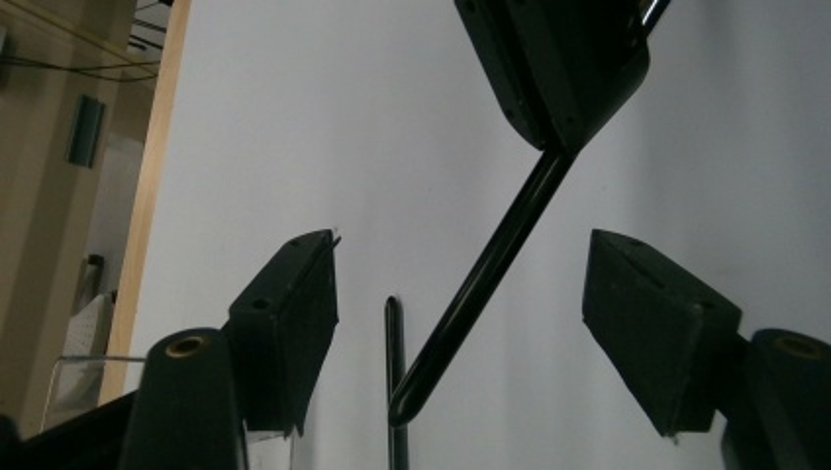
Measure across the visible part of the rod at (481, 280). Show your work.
True size ≈ 7.6 cm
Opposite edges: (392, 425), (562, 152)
Apparent size = sqrt((562 - 392)^2 + (425 - 152)^2) = 322 px
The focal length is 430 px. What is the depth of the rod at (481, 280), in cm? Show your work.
Depth = focal length * true size / apparent size = 430 * 7.6 / 322 = 10.1 cm
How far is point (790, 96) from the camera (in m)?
0.149
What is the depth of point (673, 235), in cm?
16.1
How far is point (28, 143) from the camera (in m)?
1.140
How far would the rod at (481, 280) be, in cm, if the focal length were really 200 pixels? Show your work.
Depth = focal length * true size / apparent size = 200 * 7.6 / 322 = 4.7 cm
